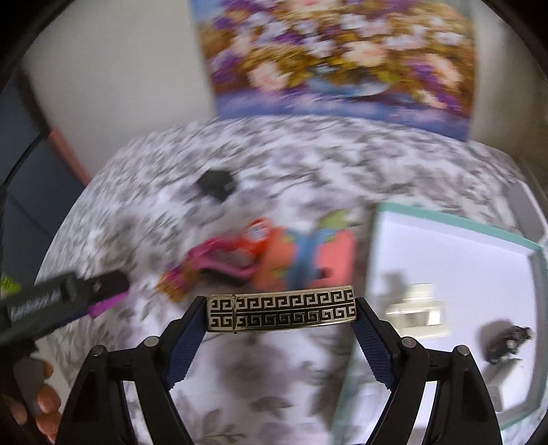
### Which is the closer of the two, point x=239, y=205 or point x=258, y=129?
point x=239, y=205

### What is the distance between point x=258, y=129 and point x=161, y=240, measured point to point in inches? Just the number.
11.1

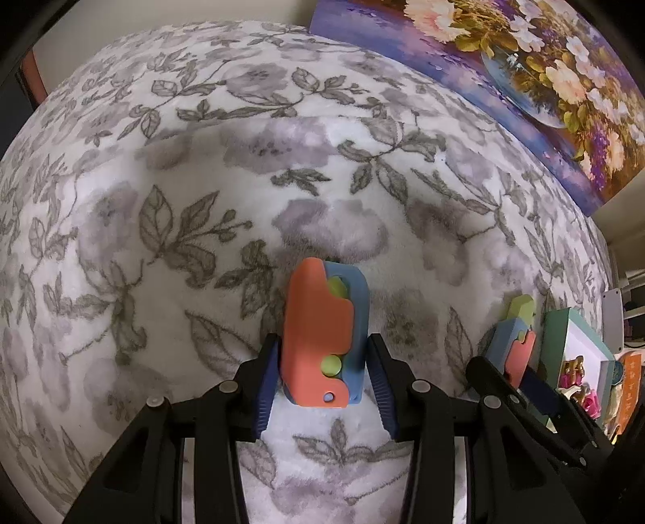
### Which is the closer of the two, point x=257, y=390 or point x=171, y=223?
point x=257, y=390

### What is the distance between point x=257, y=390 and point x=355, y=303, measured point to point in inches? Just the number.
2.5

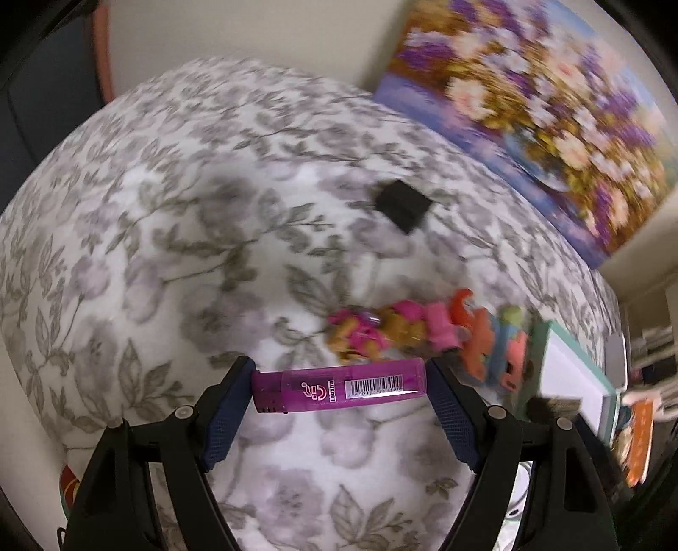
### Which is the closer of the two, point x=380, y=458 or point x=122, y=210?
point x=380, y=458

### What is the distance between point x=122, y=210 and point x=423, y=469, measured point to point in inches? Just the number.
15.3

